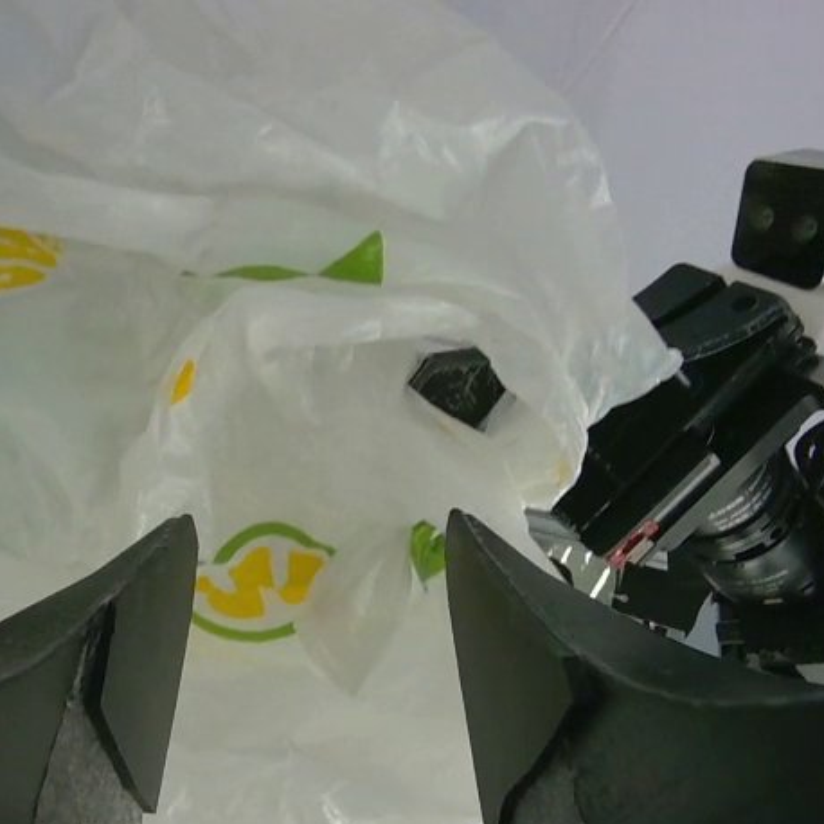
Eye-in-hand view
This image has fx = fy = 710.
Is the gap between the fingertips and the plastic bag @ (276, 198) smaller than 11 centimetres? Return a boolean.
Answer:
True
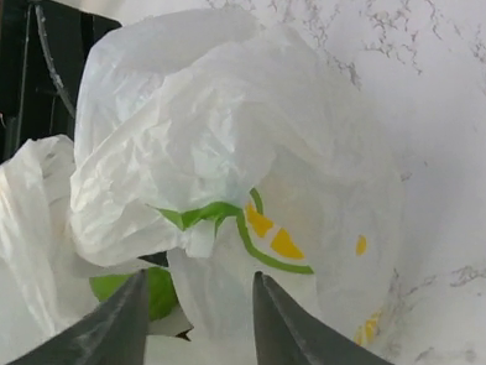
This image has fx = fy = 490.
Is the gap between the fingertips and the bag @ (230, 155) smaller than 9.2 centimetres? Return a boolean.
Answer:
True
